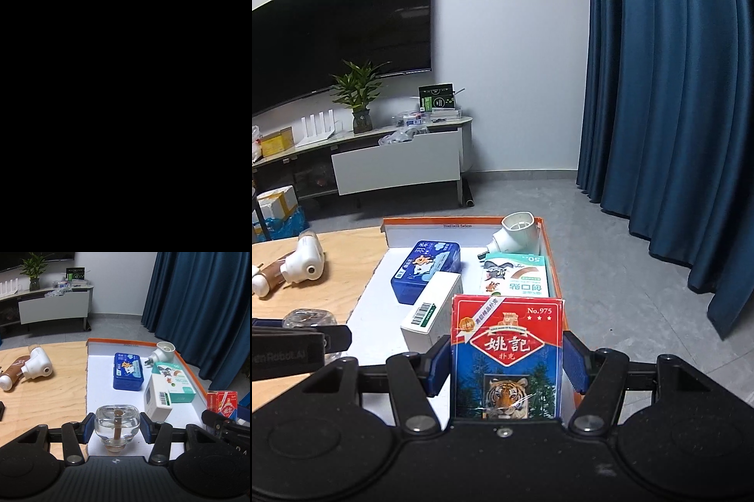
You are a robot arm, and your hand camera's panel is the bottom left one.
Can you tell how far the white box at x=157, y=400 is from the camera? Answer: 20.3 centimeters.
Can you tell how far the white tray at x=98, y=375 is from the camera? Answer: 31.0 centimeters.
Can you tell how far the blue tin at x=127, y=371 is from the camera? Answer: 28.4 centimeters.
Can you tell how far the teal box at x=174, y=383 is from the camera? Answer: 28.5 centimeters.
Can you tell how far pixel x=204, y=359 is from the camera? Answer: 107.2 centimeters.
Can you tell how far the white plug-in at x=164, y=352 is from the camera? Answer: 34.0 centimeters.
